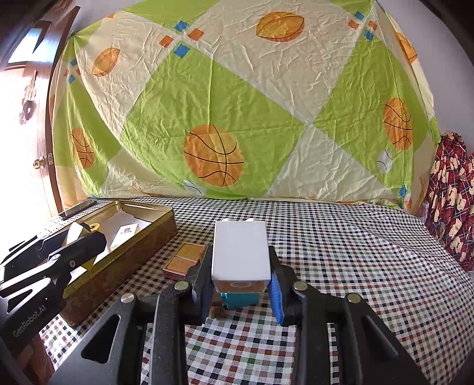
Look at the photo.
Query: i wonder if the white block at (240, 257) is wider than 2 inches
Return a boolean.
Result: False
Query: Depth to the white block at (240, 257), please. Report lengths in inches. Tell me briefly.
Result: The depth is 4 inches.
